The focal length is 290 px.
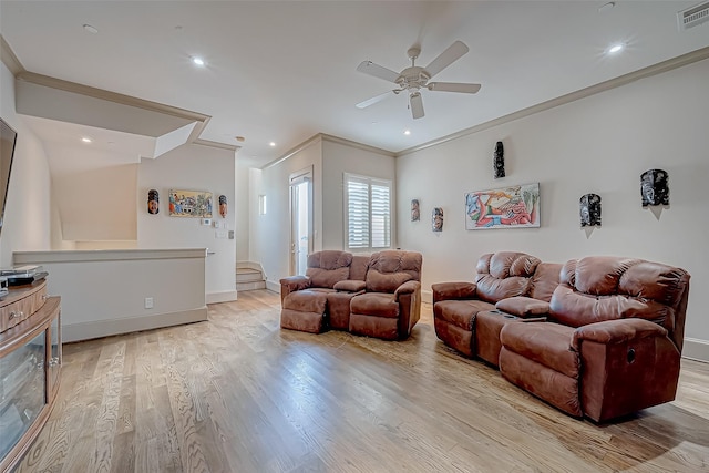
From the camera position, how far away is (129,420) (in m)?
1.96

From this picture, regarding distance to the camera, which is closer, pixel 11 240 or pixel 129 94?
pixel 11 240

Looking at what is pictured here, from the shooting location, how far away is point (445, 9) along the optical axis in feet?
7.50

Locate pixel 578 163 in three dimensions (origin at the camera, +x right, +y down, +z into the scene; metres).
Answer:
(2.78, -0.91, 3.64)

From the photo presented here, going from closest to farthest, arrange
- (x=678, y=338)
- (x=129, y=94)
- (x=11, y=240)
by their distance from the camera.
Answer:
(x=678, y=338) < (x=11, y=240) < (x=129, y=94)

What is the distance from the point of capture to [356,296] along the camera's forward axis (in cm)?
378

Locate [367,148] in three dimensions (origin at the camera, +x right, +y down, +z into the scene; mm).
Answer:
(244, -1675, 5625)

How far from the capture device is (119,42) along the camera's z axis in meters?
2.60

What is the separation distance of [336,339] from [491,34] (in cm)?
345

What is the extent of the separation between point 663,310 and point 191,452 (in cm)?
319

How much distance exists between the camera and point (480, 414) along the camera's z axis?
2.02 m

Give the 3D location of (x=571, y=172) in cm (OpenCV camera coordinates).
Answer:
(274, -81, 371)

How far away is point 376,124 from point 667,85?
10.7ft

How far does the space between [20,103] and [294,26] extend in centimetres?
306

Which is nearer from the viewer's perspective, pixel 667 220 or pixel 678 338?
pixel 678 338

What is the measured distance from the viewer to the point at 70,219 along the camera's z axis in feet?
15.2

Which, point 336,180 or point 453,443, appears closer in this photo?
point 453,443

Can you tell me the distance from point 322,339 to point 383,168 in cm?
370

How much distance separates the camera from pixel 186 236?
513 centimetres

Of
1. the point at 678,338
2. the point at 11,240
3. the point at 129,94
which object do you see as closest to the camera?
the point at 678,338

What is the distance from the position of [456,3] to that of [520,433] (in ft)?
9.94

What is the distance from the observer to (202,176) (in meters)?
5.29

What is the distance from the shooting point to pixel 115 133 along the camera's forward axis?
12.3 feet
